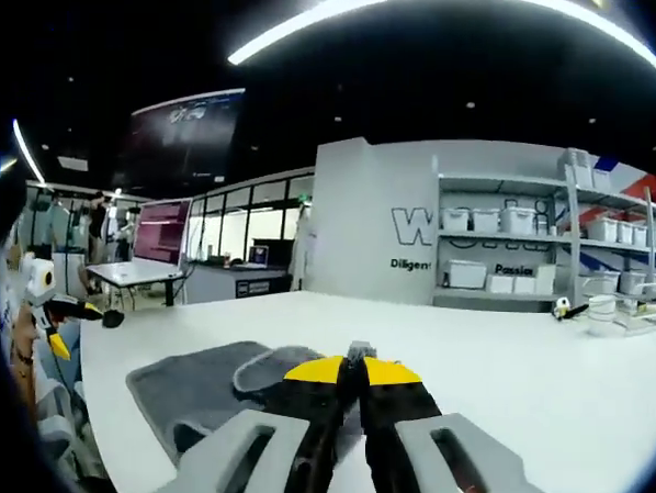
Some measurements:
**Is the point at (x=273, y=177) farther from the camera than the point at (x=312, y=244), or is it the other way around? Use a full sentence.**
Ranking the point at (x=273, y=177) and the point at (x=312, y=244) by depth, the farther comes out as the point at (x=273, y=177).

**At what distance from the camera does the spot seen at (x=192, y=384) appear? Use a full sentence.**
From where the picture was taken, the spot seen at (x=192, y=384) is about 0.27 m away.

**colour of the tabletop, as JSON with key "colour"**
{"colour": "white"}

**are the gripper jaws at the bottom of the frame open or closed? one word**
closed

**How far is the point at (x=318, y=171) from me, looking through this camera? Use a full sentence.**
From where the picture was taken, the point at (x=318, y=171) is about 3.19 m away.

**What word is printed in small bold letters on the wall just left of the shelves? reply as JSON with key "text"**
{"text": "Diligent"}

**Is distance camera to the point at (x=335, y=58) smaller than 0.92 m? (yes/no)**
no

